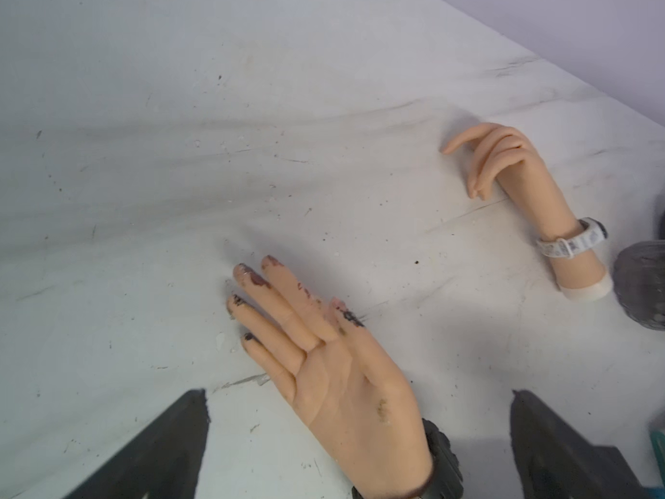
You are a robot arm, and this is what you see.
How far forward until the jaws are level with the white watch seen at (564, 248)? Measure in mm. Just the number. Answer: 212
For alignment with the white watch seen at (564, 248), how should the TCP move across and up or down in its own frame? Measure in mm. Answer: 198 to the right, then 74 down
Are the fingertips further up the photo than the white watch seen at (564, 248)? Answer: no
